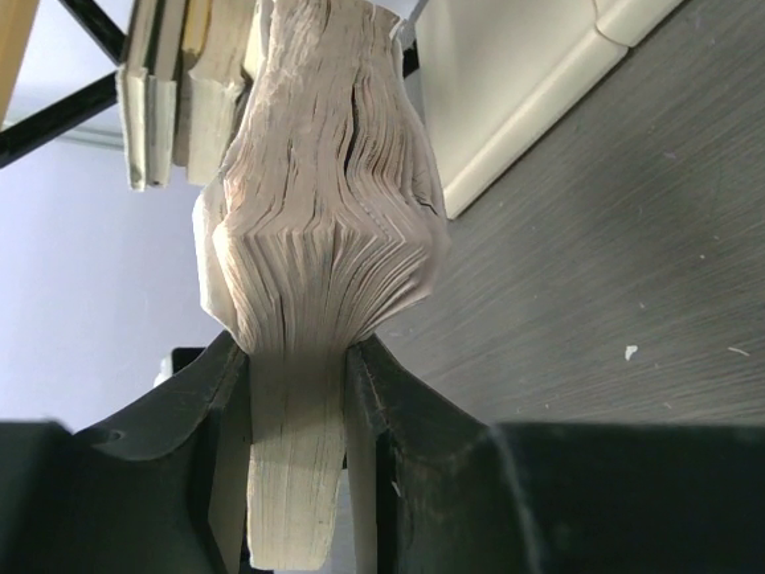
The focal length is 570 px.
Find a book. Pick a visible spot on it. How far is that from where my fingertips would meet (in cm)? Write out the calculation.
Where the fingertips would meet: pixel (299, 333), depth ~ 14.9 cm
Book: pixel (319, 213), depth ~ 12.0 cm
Forward = object depth - fingertip depth = 12.0 - 14.9 = -2.9 cm
Right of the fingertips ~ 0.5 cm
Down from the fingertips ~ -2.8 cm
Distance = sqrt(forward**2 + right**2 + down**2) = sqrt((-2.9)**2 + 0.5**2 + (-2.8)**2) = 4.1 cm
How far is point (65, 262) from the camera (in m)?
0.913
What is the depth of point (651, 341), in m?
0.313
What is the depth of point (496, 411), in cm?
44.7
